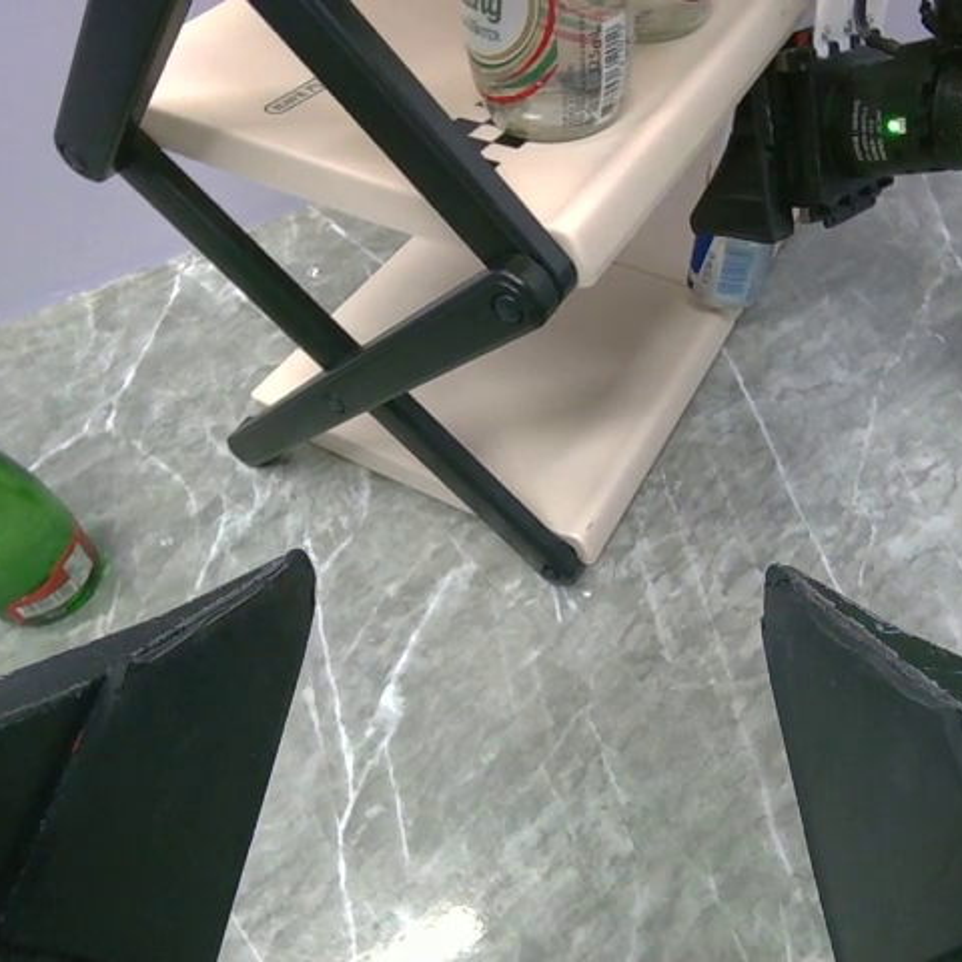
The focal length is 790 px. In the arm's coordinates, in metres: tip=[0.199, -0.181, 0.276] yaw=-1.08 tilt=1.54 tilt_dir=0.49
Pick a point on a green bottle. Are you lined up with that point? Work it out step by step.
Green bottle: at (11, 550)
Where the gripper would land if it went straight down: (555, 880)
Gap right in the picture ≈ -0.277 m
Gap up in the picture ≈ 0.135 m
Picture right, in the arm's axes = (cos(yaw), sin(yaw)) = (cos(-1.08), sin(-1.08)) = (0.471, -0.882)
Picture up, in the arm's axes = (-sin(yaw), cos(yaw)) = (0.882, 0.471)
Move = gap right × picture right + gap up × picture up = -0.277 × (0.471, -0.882) + 0.135 × (0.882, 0.471) = (-0.011, 0.308) m
New position = tip + move = (0.199, -0.181) + (-0.011, 0.308) = (0.188, 0.127) m
Length of the move = √((-0.011)² + 0.308²) = 0.308 m
Lined up (within 0.02 m)? 0.308 ≥ 0.02, so no
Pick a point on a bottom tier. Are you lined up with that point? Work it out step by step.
Bottom tier: at (566, 411)
Where the gripper would land if it went straight down: (555, 880)
Gap right in the picture ≈ 0.003 m
Gap up in the picture ≈ 0.264 m
Picture right, in the arm's axes = (cos(yaw), sin(yaw)) = (cos(-1.08), sin(-1.08)) = (0.471, -0.882)
Picture up, in the arm's axes = (-sin(yaw), cos(yaw)) = (0.882, 0.471)
Move = gap right × picture right + gap up × picture up = 0.003 × (0.471, -0.882) + 0.264 × (0.882, 0.471) = (0.234, 0.122) m
New position = tip + move = (0.199, -0.181) + (0.234, 0.122) = (0.433, -0.059) m
Length of the move = √(0.234² + 0.122²) = 0.264 m
Lined up (within 0.02 m)? 0.264 ≥ 0.02, so no
